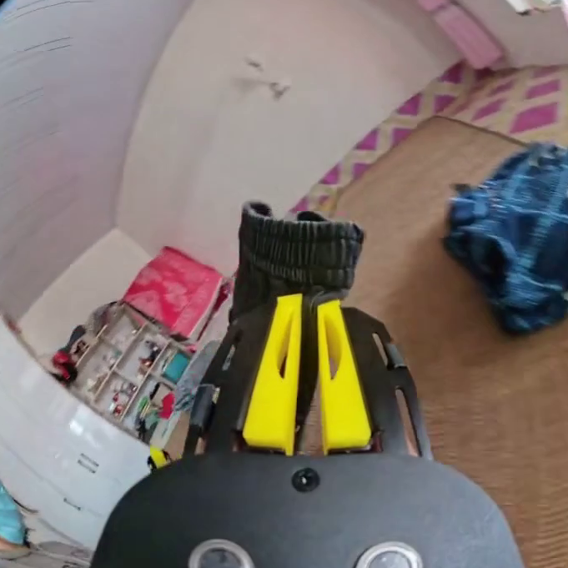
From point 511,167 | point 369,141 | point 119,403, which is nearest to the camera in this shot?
point 511,167

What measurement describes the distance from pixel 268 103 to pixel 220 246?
5.630 ft

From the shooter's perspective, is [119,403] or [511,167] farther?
[119,403]

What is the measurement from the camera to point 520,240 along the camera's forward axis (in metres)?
0.254

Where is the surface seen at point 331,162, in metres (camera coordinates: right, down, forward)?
(0.374, -1.025, 1.836)

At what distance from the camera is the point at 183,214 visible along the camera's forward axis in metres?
2.721

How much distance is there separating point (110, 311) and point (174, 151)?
2034 mm

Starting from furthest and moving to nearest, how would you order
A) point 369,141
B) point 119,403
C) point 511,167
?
point 119,403 → point 369,141 → point 511,167

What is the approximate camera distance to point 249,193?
229.7cm

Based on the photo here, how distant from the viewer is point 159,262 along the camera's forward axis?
302.9 cm

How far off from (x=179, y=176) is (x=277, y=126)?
3.991 ft

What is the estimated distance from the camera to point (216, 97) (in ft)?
5.545

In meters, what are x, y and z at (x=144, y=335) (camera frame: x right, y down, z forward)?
(-1.853, 0.642, 2.836)

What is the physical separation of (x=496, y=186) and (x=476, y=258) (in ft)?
0.671

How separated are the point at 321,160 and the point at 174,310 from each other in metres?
2.360

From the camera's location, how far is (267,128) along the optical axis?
5.952ft

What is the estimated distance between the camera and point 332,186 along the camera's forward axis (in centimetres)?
195.4

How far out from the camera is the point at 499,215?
0.296 metres

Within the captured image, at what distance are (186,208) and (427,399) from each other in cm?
292.2

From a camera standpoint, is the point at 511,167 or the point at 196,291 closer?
the point at 511,167

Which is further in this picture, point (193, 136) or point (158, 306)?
point (158, 306)

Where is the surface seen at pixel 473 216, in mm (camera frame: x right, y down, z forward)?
(347, -134, 346)

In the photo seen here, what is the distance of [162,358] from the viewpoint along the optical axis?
2825 millimetres
